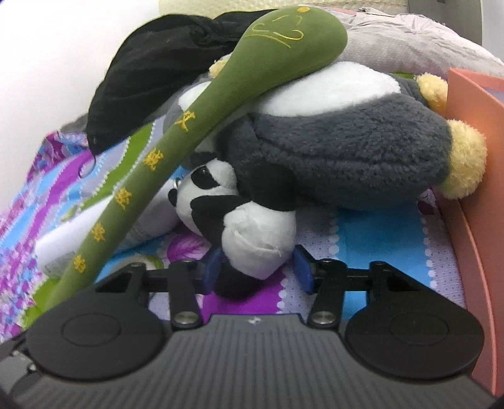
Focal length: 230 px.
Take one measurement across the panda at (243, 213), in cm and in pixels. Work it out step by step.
Real size ≈ 9.6 cm
Edge pixels: (217, 159), (273, 273)
Size in the image = √((273 − 217)² + (273 − 159)²) = 127 px
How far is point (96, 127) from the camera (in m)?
0.40
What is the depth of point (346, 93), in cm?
13.8
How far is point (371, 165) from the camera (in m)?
0.12
